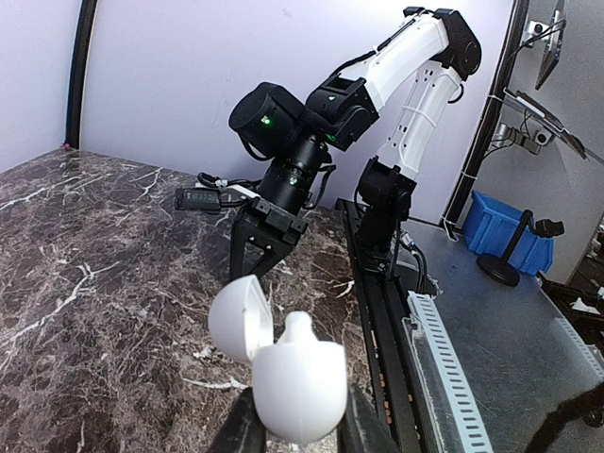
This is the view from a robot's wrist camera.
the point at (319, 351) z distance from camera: 7.0 centimeters
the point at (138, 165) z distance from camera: 65.4 centimeters
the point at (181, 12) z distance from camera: 59.6 centimeters
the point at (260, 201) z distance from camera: 32.7 centimeters
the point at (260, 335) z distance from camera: 8.3 centimeters
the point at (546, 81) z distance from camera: 64.3 centimeters
